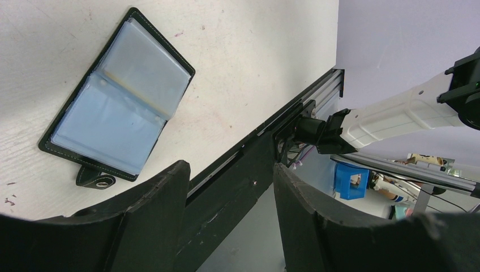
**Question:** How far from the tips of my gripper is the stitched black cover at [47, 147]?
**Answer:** around 0.174 m

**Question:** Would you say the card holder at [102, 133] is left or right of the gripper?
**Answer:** left

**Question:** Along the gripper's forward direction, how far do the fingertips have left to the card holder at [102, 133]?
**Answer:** around 0.074 m

